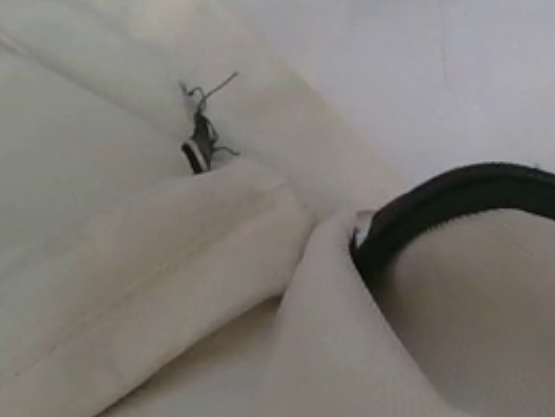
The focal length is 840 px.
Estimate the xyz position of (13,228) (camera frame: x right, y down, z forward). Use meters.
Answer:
(-0.093, 0.008, 0.318)

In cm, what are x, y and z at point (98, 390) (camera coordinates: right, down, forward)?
(-5.5, 5.7, 26.8)

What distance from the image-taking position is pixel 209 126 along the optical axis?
1.144 ft

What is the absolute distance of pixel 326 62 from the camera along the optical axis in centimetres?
40.0

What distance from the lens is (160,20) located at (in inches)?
14.74

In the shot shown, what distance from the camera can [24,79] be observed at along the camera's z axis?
34.9cm

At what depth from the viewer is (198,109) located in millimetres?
347

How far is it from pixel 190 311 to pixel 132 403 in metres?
0.034

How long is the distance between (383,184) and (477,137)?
7.0 centimetres

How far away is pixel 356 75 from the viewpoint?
0.400m

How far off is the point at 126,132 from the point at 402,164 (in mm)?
122

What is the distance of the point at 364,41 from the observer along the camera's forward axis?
409mm

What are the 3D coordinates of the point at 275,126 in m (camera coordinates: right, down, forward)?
(0.000, -0.034, 0.358)

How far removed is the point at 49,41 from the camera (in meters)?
0.358

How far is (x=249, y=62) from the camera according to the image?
0.373 meters
